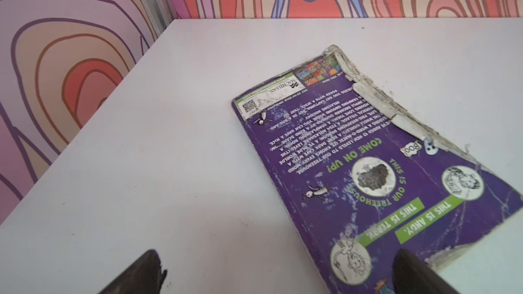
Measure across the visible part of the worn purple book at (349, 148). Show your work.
Real size ~ 18.9 cm
Edges: (289, 70), (439, 267)
Apparent size = sqrt((439 - 289)**2 + (267 - 70)**2) = 248 px
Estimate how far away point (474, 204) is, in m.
0.151
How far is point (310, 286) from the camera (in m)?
0.153
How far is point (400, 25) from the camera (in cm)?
34.8
